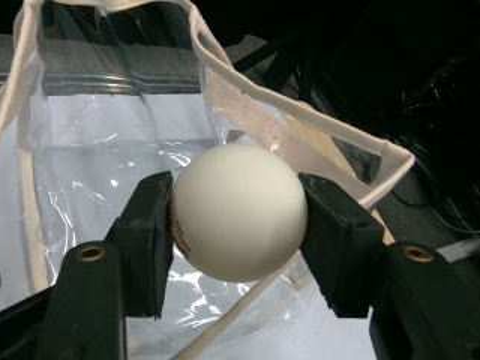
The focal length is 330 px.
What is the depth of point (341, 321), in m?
0.339
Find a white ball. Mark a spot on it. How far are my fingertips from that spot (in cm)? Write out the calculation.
Where the fingertips would meet: at (233, 198), depth ≈ 11.2 cm
White ball: at (239, 212), depth ≈ 8.2 cm
Forward = object depth - fingertip depth = 8.2 - 11.2 = -3.0 cm
Right of the fingertips ≈ -0.1 cm
Down from the fingertips ≈ 0.2 cm
Distance = √(forward² + right² + down²) = √((-3.0)² + (-0.1)² + 0.2²) = 3.0 cm
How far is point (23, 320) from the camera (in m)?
0.063
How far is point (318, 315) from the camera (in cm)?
33.5
